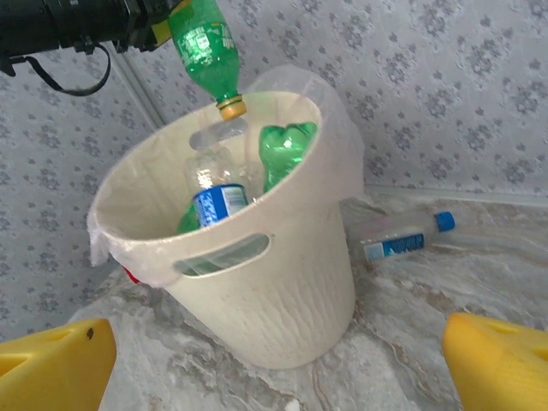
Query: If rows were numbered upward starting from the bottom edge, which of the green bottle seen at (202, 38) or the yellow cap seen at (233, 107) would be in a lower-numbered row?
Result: the yellow cap
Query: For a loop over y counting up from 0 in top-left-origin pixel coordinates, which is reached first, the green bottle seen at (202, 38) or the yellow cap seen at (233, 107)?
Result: the green bottle
